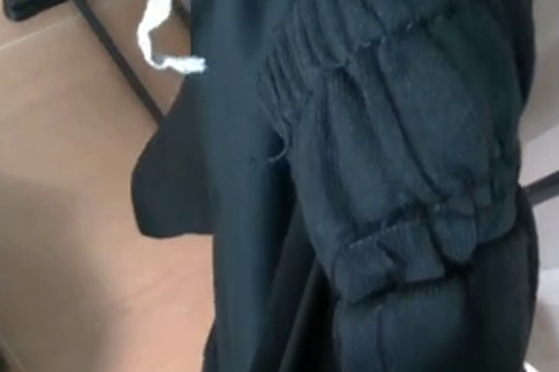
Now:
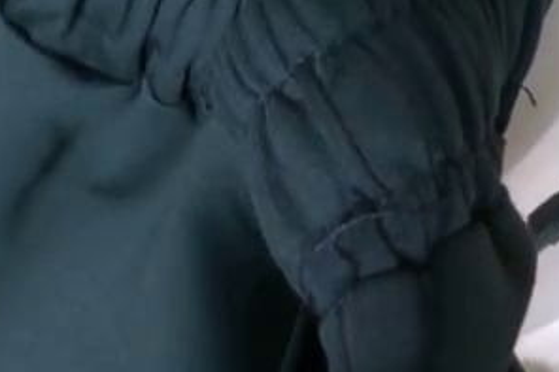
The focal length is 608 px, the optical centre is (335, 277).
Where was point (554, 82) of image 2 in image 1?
out of view
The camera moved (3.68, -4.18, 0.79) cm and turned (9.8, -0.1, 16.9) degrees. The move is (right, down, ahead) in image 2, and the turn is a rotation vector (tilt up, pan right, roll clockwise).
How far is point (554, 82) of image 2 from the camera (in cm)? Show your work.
Match in image 1: out of view, so can't triangulate
Estimated depth ~ 73.5 cm
